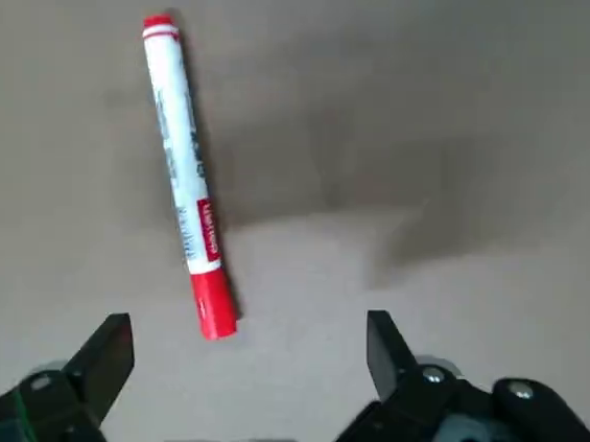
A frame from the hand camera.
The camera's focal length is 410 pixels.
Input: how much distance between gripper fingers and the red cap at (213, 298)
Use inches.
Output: 1.2
